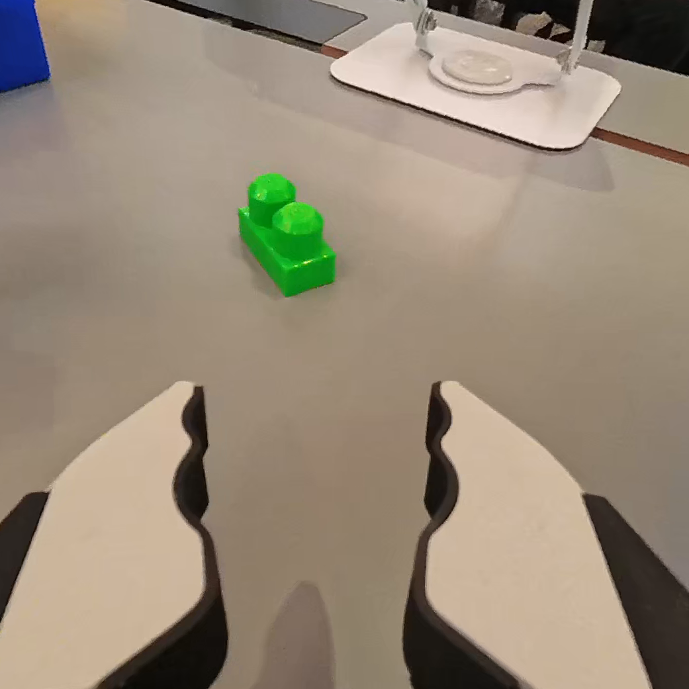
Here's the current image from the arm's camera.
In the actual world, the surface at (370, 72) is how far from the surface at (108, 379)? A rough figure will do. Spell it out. thirty-eight centimetres
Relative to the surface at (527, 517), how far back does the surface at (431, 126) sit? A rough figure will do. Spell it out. thirty-seven centimetres
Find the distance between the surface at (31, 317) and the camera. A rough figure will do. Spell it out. twenty-eight centimetres
